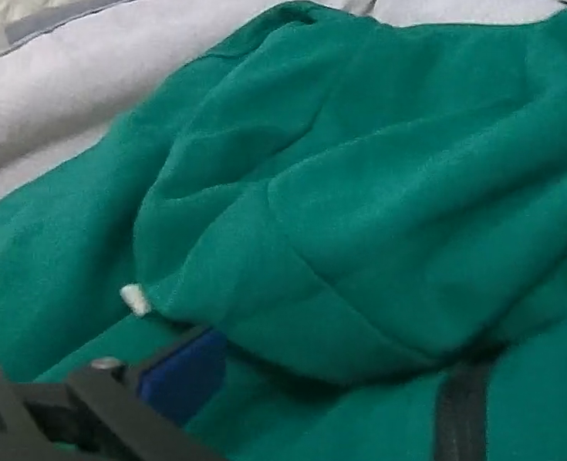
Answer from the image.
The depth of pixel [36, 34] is 49.5 centimetres.
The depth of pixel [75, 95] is 47.2 centimetres.
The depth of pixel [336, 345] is 16.4 centimetres.
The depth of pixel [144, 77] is 49.5 centimetres.
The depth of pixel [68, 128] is 47.0 centimetres.
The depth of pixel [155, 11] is 51.5 centimetres.
